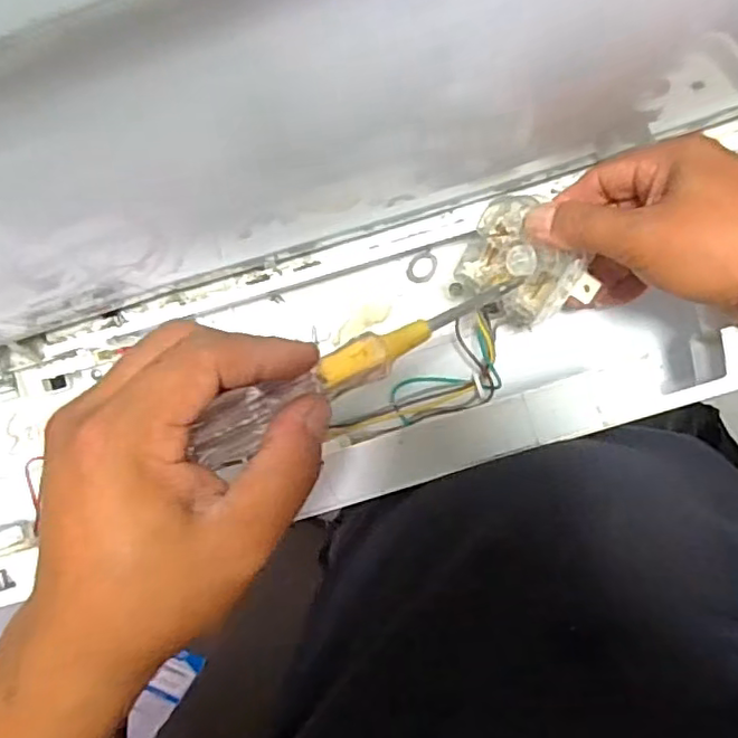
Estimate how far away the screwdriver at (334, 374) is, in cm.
27.6
